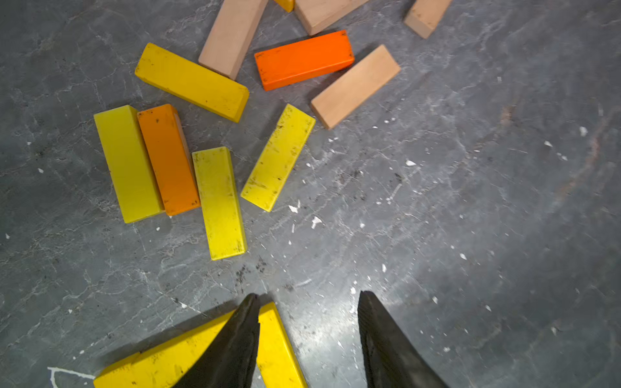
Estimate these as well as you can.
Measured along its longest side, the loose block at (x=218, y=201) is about 0.09 metres.
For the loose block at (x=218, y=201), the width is 0.03 metres.
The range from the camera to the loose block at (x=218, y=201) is 0.19 metres.
